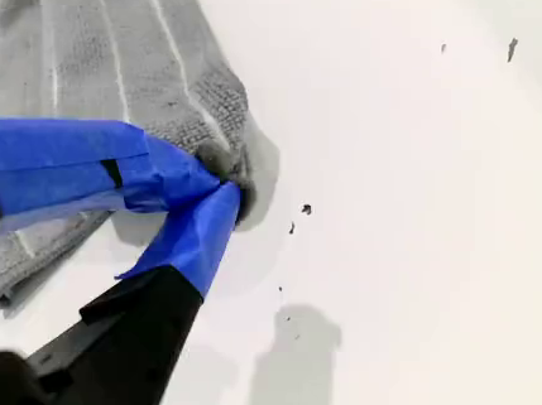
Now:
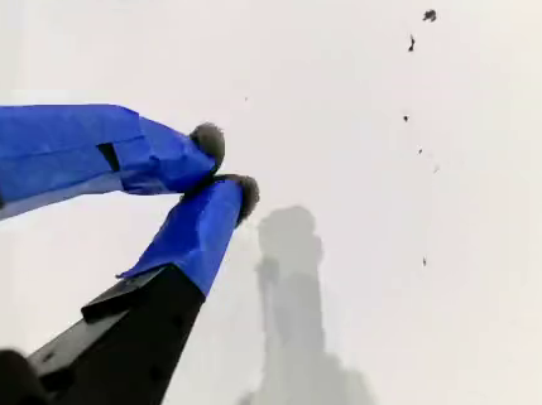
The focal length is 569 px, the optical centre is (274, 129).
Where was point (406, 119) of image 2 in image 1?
[282, 289]
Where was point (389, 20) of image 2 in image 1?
[281, 208]
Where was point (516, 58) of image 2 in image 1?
[361, 263]
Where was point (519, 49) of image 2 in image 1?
[365, 257]
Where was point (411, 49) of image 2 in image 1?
[293, 235]
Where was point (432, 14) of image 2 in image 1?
[311, 211]
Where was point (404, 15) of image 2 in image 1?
[292, 207]
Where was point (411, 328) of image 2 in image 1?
out of view
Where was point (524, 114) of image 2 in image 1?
[361, 306]
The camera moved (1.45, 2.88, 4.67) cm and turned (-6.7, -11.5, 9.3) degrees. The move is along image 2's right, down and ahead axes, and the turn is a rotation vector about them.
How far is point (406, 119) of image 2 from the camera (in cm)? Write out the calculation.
Same point in image 1: (282, 289)
Lens distortion: small
Without the rotation = (282, 289) rotated by (6.7, 11.5, -9.3) degrees = (417, 210)
Shift in y = 210 - 119 = 91 px
Pixels from centre = 210 - 129 = 81 px
Depth = (focal length * move down - pixels from centre * move ahead) / shift = (569 * 2.88 - 81 * 4.67) / 91 = (1638.72 - 378.27) / 91 = 1260.45 / 91 = 13.9 cm
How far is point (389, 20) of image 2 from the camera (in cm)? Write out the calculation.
Same point in image 1: (281, 208)
Lens distortion: small
Without the rotation = (281, 208) rotated by (6.7, 11.5, -9.3) degrees = (404, 131)
Shift in y = 131 - 20 = 111 px
Pixels from centre = 131 - 129 = 2 px
Depth = (focal length * move down - pixels from centre * move ahead) / shift = (569 * 2.88 - 2 * 4.67) / 111 = (1638.72 - 9.34) / 111 = 1629.38 / 111 = 14.7 cm
